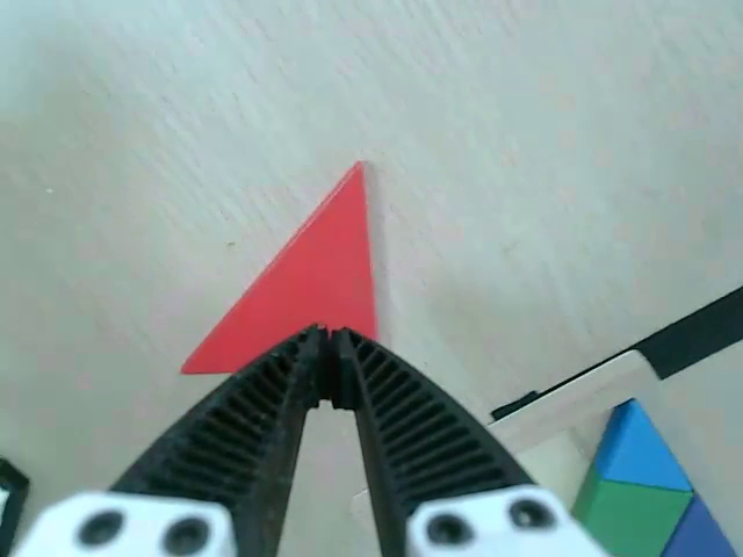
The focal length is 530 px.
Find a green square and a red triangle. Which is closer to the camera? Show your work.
Green square: at (630, 519), depth ≈ 20.0 cm
Red triangle: at (318, 281), depth ≈ 17.4 cm
Comparison: 17.4 < 20.0
Closer to the camera: red triangle
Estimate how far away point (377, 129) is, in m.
0.159
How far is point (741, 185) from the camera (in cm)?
16.2
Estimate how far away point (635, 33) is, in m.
0.148
